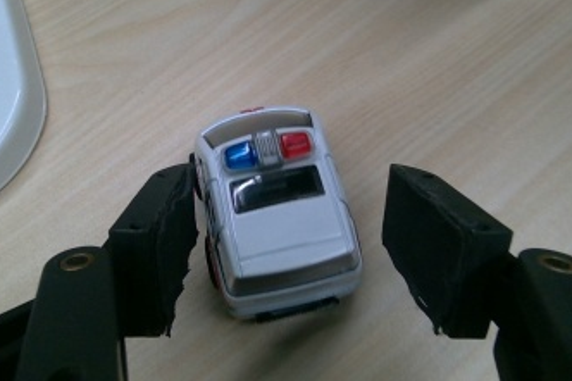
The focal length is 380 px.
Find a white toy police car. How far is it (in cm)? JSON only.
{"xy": [278, 204], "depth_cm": 10.2}
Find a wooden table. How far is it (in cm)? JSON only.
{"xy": [452, 71], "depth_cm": 14.5}
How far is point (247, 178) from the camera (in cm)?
10.5
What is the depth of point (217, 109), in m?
0.143
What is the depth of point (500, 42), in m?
0.149
